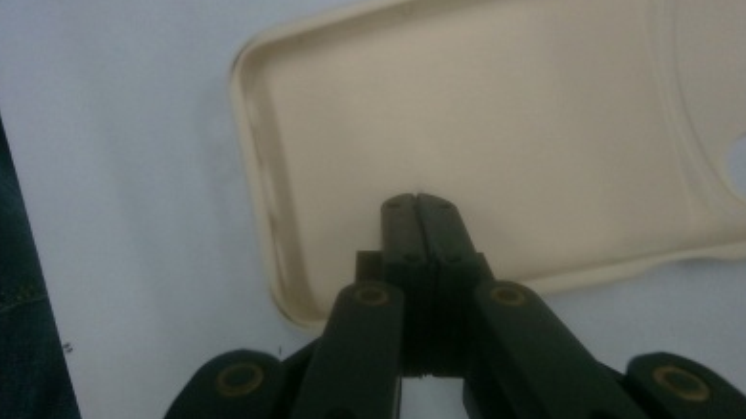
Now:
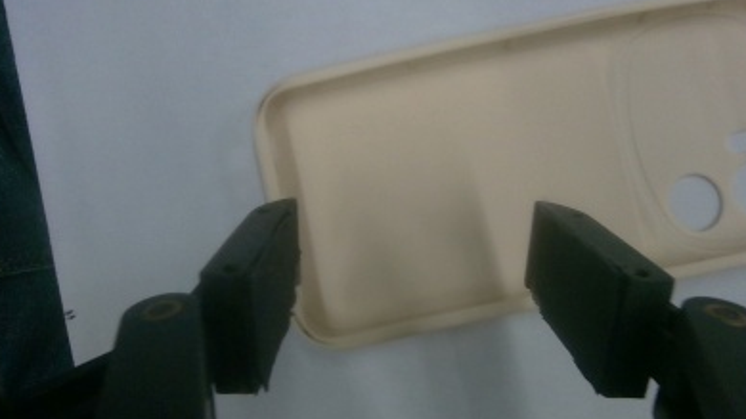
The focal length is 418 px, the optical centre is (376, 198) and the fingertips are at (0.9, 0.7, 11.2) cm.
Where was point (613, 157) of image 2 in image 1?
[653, 115]
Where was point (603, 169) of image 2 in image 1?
[641, 130]
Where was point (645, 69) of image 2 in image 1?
[695, 3]
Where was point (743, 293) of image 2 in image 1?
out of view
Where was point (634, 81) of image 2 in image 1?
[680, 18]
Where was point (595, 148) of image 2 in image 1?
[631, 105]
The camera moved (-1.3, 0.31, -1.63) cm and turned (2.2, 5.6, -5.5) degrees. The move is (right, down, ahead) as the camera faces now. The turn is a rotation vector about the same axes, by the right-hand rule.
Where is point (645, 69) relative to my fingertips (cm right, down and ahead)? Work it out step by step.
In image 1: (695, 3)
Lens distortion: small
Without the rotation = (695, 3) rotated by (-2.2, -5.6, 5.5) degrees = (645, 61)
Parallax in y = 61 - 69 = -8 px, too small to triangulate
Depth by eye ≈ 13.2 cm
Right of the camera = (x - centre x) · depth / focal length = (645 - 376) · 13.2 / 418 = 8.5 cm
Down from the camera = (y - centre y) · depth / focal length = (69 - 198) · 13.2 / 418 = -4.1 cm
Offset = (right, down, depth) - fingertips = (8.5, -4.1, 13.2) - (0.9, 0.7, 11.2) = (7.6, -4.8, 2.0) cm
If I closed now, would that point be between the fingertips? no
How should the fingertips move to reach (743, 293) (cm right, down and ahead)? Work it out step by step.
In image 1: out of view, so can't triangulate
Depth by eye ≈ 12.6 cm
Right of the camera = (x - centre x) · depth / focal length = (743 - 376) · 12.6 / 418 = 11.1 cm
Down from the camera = (y - centre y) · depth / focal length = (293 - 198) · 12.6 / 418 = 2.9 cm
Offset = (right, down, depth) - fingertips = (11.1, 2.9, 12.6) - (0.9, 0.7, 11.2) = (10.2, 2.2, 1.4) cm
If I closed now, would that point be between the fingertips? no
